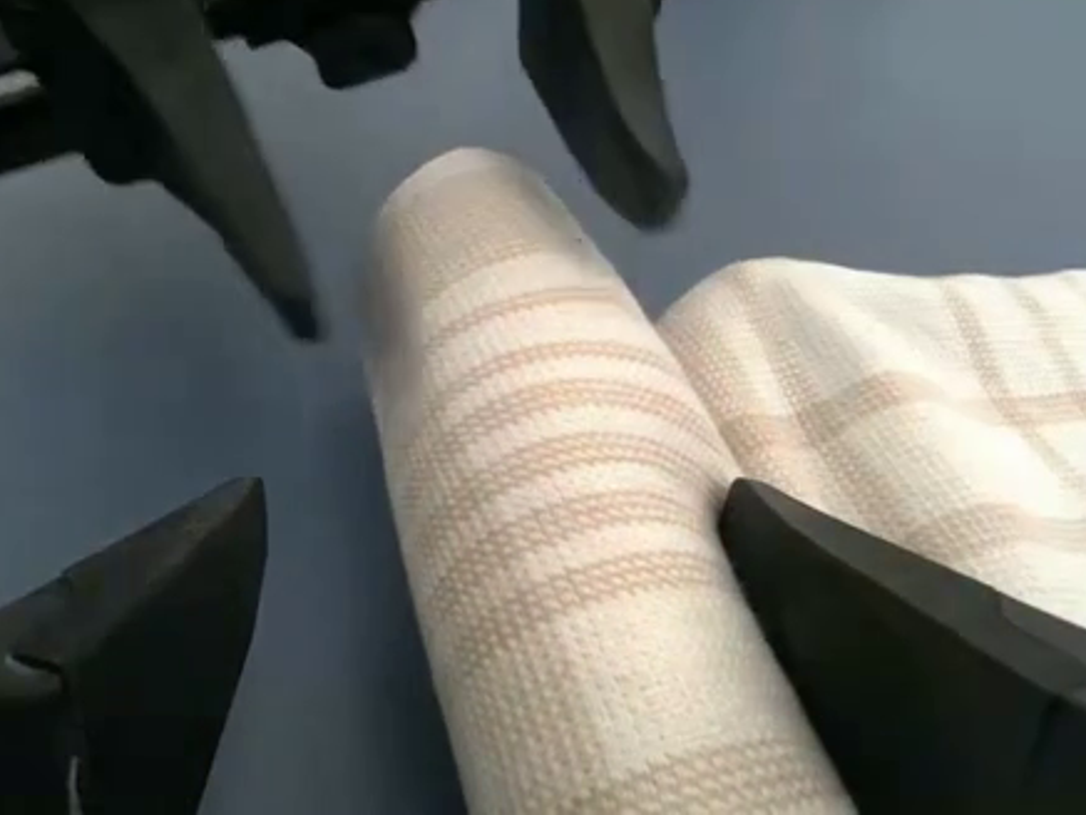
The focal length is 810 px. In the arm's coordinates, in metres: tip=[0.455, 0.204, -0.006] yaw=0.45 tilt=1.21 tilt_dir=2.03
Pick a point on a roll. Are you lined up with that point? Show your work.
Roll: at (547, 493)
Going straight down, the gripper lands at: (501, 508)
Offset right in the picture ≈ 0.005 m
Offset up in the picture ≈ -0.007 m
Picture right, in the arm's axes = (cos(yaw), sin(yaw)) = (cos(0.45), sin(0.45)) = (0.900, 0.435)
Picture up, in the arm's axes = (-sin(yaw), cos(yaw)) = (-0.435, 0.900)
Move = offset right × picture right + offset up × picture up = 0.005 × (0.900, 0.435) + (-0.007) × (-0.435, 0.900) = (0.008, -0.004) m
Goal = tip + move = (0.455, 0.204) + (0.008, -0.004) = (0.463, 0.200) m
Length of the move = √(0.008² + (-0.004)²) = 0.009 m
Lined up (within 0.02 m)? 0.009 < 0.02, so yes
